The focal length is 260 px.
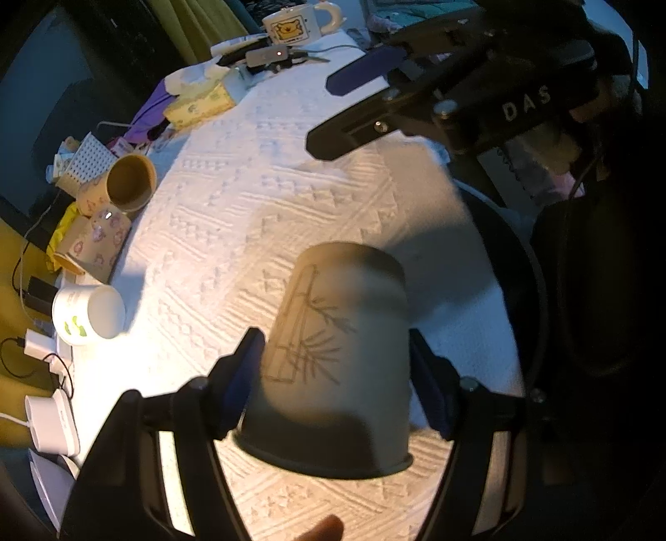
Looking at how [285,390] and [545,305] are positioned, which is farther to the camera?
[545,305]

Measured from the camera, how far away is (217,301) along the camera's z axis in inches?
6.56

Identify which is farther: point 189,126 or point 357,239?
point 189,126

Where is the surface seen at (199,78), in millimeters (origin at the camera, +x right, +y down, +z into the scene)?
(-200, -287, 262)

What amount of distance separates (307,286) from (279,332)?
0.064 feet

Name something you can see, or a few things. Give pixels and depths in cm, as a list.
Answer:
- cup (333, 358): 7.4 cm

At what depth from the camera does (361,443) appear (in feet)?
0.203

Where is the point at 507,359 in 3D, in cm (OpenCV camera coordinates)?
(9.6, 5.0, 10.9)

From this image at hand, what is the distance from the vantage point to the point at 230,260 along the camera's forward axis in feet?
0.582

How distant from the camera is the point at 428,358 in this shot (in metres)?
0.086

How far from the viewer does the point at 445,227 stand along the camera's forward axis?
0.146 meters

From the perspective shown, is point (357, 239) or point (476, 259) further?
point (357, 239)

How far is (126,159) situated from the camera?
211 mm

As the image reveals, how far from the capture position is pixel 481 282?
0.128 meters

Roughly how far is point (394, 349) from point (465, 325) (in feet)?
0.204

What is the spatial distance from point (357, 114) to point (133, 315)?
0.249 meters

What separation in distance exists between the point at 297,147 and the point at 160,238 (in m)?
0.163

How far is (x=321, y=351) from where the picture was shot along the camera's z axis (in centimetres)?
7.5
